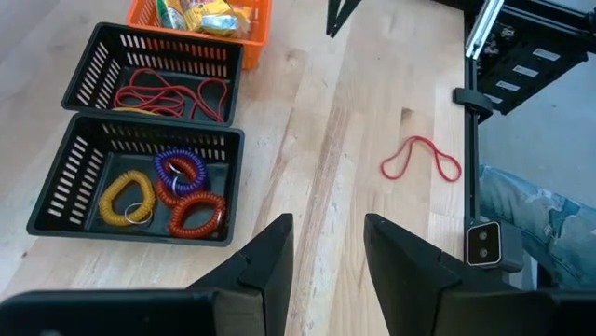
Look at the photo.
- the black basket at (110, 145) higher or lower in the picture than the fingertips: higher
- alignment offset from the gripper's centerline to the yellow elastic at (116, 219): 18 centimeters left, then 8 centimeters down
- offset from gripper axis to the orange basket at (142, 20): 19 centimeters left, then 10 centimeters up
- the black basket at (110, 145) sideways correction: 20 centimeters left
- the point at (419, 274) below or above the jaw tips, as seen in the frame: below
